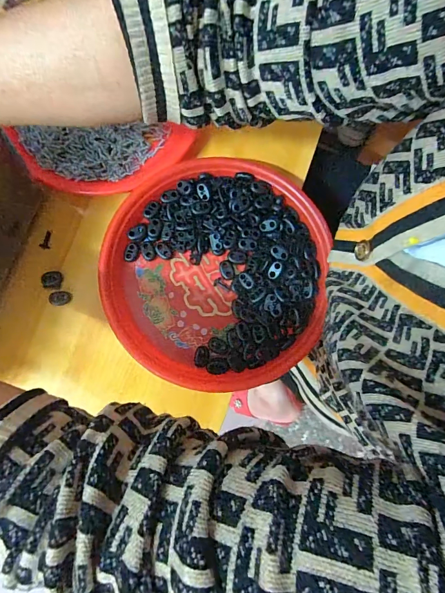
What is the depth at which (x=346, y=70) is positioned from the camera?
0.189 metres

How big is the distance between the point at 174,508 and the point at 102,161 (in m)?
0.359

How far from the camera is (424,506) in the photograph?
132mm

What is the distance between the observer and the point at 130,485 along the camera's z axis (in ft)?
0.530

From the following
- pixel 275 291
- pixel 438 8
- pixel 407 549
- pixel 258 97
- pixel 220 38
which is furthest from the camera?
pixel 275 291

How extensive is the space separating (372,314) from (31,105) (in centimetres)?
26.5

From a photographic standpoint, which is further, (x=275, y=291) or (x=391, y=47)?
(x=275, y=291)

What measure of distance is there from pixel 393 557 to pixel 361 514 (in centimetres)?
1.5

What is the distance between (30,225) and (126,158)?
127mm

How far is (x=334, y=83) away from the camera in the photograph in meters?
0.198

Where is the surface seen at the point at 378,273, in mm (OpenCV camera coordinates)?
(115, -17, 266)

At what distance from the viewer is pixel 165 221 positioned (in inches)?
15.27

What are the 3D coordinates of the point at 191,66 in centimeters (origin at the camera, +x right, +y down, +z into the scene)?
(-1.8, -13.5, 21.2)

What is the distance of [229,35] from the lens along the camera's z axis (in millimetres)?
196

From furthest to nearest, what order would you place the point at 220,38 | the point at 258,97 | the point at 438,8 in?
the point at 258,97, the point at 220,38, the point at 438,8

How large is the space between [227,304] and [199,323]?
0.119 feet

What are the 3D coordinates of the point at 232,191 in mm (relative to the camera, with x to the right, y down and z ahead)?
(11, -113, 387)

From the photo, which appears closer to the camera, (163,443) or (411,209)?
(163,443)

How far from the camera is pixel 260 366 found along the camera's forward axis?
0.366m

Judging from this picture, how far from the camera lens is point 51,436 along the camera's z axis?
0.606ft

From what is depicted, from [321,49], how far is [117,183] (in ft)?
0.866

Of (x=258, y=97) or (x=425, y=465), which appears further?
(x=258, y=97)

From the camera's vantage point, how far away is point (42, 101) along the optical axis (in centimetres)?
23.3
